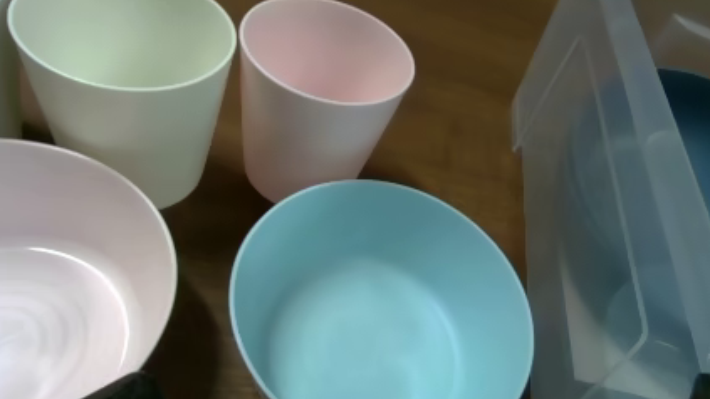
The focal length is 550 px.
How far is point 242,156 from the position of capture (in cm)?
30.1

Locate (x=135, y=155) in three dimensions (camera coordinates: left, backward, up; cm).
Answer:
(8.4, -22.3, 1.7)

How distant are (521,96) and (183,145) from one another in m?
0.25

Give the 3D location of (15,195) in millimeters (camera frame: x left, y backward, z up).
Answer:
(125, -221, 1)

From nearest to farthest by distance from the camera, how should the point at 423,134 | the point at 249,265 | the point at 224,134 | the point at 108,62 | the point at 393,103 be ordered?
the point at 249,265
the point at 393,103
the point at 108,62
the point at 224,134
the point at 423,134

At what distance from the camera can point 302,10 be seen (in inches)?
10.31

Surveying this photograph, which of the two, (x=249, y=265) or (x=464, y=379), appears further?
(x=464, y=379)

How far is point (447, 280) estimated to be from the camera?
25.4cm

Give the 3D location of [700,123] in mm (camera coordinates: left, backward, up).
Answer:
(-223, -325, 50)

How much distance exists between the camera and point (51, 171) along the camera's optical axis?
0.712 ft

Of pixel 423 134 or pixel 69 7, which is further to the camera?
pixel 423 134

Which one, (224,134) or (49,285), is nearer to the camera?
(49,285)

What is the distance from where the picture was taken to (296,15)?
0.26 meters

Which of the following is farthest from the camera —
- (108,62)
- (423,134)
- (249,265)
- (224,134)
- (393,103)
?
(423,134)

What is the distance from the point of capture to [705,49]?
1.146 ft

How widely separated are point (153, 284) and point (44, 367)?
4.8 cm

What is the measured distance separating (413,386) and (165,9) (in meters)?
0.20

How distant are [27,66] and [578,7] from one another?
0.829 feet

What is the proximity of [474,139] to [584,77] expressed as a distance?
11.1 centimetres

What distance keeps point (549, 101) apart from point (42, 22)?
25.0 cm

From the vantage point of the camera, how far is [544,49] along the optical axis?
1.136 ft

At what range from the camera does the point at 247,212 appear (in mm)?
277

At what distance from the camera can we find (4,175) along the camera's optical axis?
21.6cm
